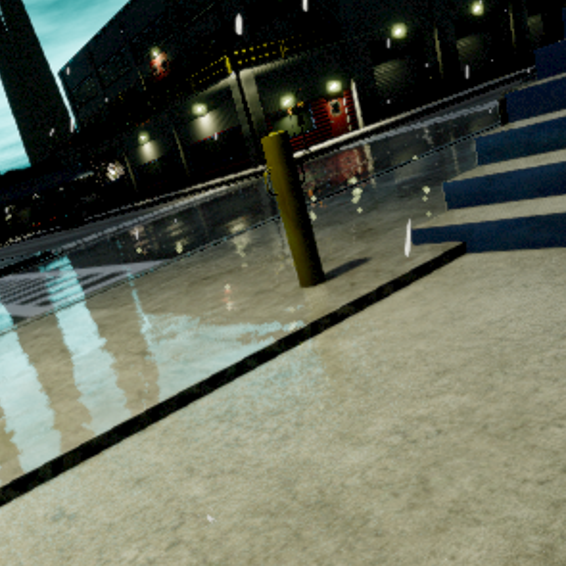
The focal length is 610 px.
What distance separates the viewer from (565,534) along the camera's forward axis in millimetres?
1785

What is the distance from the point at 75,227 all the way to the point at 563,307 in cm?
4862

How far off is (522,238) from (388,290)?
101 centimetres

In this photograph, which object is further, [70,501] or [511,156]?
[511,156]

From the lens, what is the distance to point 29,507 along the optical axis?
2.79m

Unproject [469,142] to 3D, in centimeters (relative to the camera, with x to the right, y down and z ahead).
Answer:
(321, -236, 1225)

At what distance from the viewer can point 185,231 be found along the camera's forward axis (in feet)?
53.7

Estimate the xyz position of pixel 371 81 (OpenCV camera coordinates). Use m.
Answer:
(4.98, -11.79, 41.59)

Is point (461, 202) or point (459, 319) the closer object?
point (459, 319)

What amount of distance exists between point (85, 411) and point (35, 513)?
3.34ft

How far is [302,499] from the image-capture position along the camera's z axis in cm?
228

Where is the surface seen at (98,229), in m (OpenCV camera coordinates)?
(-10.16, -2.84, 33.58)

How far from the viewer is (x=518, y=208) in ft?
16.5

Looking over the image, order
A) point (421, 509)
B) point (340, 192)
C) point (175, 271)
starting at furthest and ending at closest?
point (340, 192), point (175, 271), point (421, 509)

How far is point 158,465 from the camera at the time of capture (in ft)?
9.48

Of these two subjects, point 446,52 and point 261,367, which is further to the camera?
point 446,52

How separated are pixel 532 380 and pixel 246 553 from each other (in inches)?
58.5

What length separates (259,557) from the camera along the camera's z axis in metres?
1.99

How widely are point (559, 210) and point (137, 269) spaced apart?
28.4ft

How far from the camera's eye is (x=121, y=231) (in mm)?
25227

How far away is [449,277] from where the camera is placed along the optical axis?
4.66 meters

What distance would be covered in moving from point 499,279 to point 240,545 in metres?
2.85

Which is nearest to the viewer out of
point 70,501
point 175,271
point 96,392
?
point 70,501
